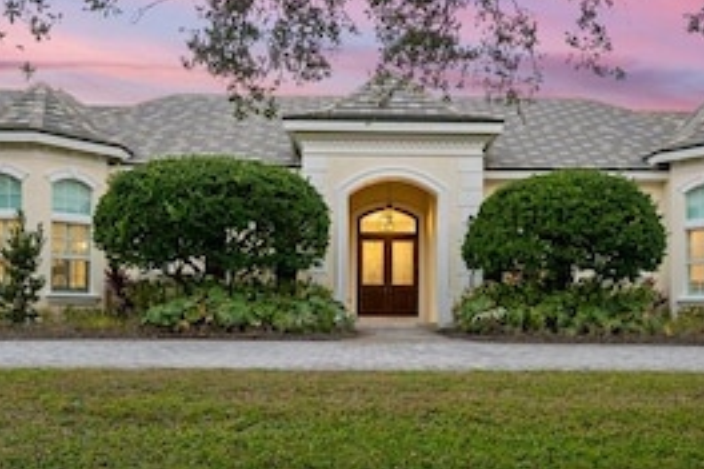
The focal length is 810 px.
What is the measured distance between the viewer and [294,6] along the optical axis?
6252mm

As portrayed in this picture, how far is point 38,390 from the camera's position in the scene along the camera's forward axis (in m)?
7.58

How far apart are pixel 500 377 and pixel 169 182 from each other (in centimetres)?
729

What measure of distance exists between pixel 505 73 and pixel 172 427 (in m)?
3.92

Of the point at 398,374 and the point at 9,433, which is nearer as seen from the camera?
the point at 9,433

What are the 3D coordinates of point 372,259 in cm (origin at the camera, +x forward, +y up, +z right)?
(1989, -68, 50)

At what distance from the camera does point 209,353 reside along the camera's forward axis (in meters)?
10.8

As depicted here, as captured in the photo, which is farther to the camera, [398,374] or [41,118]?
[41,118]

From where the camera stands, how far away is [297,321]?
44.5ft

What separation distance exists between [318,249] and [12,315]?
5647 mm

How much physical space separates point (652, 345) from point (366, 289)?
27.8ft

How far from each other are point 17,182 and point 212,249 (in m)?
6.22

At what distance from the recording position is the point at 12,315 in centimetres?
1467

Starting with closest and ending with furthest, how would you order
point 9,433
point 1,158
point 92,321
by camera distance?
point 9,433
point 92,321
point 1,158

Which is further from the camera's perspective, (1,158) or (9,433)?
(1,158)

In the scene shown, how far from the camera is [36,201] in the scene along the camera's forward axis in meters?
17.8

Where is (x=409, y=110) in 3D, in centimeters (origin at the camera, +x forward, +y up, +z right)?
(1739, 255, 122)

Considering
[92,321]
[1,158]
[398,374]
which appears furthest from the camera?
[1,158]

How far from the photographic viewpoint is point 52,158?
18.0 meters

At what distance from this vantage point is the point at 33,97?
19.0 meters

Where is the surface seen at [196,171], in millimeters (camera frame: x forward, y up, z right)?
(13703, 989, -2583)

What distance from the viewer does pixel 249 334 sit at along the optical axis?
519 inches

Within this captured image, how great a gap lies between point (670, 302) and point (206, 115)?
12.7 metres
